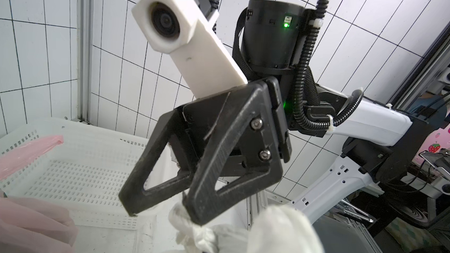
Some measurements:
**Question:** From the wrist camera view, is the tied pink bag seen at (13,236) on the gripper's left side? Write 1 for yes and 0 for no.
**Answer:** 1

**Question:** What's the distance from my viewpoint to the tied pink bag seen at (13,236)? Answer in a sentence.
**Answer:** From the viewpoint of this photo, the tied pink bag seen at (13,236) is 0.232 m away.

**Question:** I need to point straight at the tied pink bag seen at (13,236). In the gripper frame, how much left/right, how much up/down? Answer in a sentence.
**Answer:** It's 0.260 m left and 0.121 m down in the gripper's frame.

